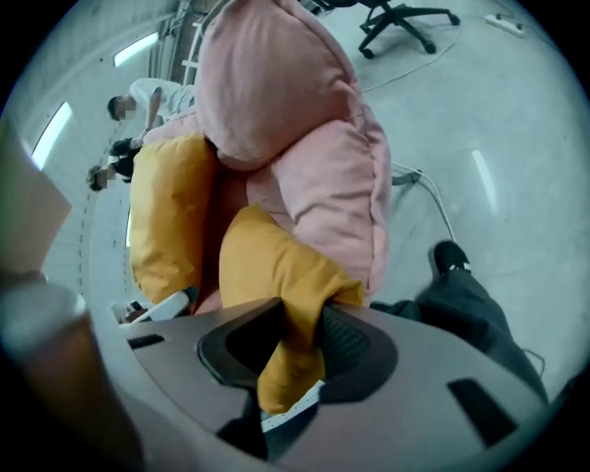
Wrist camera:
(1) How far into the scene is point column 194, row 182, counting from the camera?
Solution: 24.8 centimeters
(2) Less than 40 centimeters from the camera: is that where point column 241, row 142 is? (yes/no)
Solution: Yes
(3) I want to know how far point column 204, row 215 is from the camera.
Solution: 31.5 centimeters
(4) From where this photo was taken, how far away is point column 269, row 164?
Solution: 25.2 centimeters
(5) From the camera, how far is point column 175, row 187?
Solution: 22.1 centimeters
